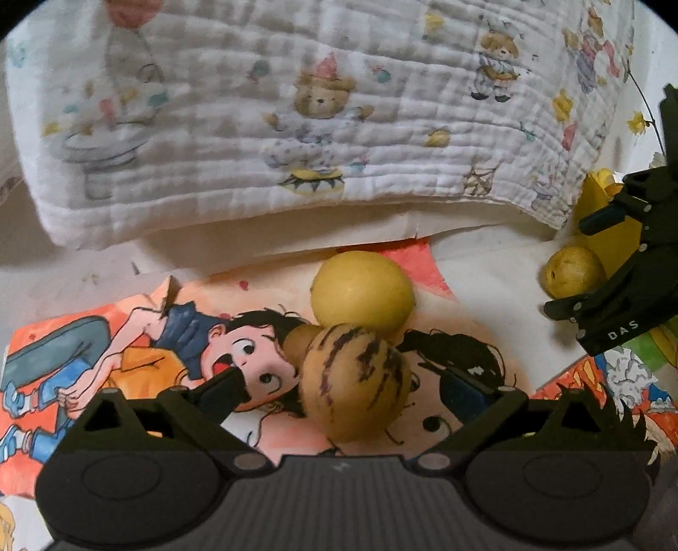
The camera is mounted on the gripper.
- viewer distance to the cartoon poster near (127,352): 17 centimetres
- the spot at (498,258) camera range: 27 centimetres
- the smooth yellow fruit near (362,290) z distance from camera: 17 centimetres
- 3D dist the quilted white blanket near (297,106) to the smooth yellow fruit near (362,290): 10 centimetres
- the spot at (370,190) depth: 17 centimetres
